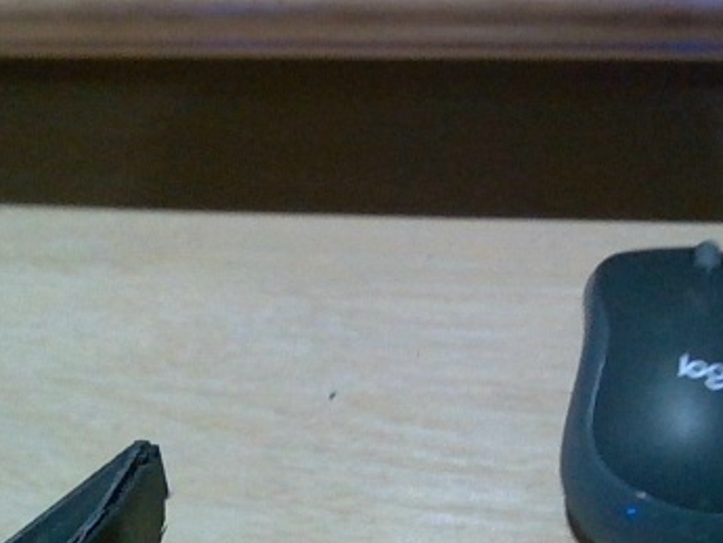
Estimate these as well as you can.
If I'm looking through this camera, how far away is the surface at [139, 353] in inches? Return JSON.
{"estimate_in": 9.6}
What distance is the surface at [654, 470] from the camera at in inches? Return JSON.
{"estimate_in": 6.5}
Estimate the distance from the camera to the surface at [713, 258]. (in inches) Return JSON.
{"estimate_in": 7.7}
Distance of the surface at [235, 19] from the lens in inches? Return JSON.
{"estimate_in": 8.9}
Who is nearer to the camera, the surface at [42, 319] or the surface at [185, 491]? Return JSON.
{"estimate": "surface at [185, 491]"}
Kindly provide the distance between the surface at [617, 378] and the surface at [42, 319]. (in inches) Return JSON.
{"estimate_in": 6.7}
